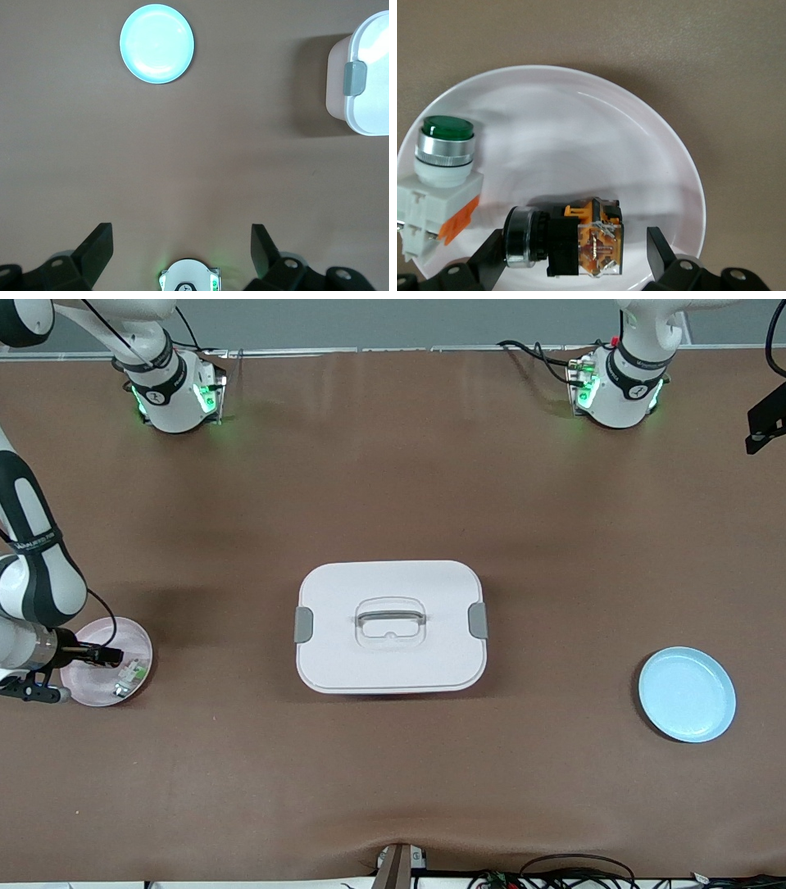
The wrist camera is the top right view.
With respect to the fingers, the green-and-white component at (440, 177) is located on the left.
